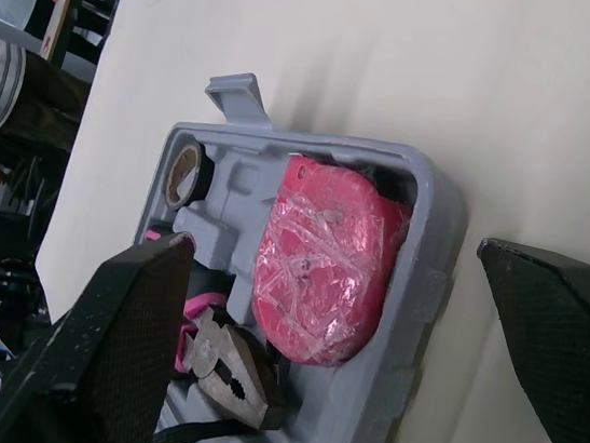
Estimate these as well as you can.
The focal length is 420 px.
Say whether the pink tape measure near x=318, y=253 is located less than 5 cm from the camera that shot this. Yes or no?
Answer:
No.
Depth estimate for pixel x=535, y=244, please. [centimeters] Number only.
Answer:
9.7
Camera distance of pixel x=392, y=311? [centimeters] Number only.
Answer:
9.9
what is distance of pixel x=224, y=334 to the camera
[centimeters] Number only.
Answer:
16.4
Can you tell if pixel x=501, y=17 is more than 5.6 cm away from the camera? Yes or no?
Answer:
Yes.
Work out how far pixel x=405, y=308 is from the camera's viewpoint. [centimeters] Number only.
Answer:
10.0
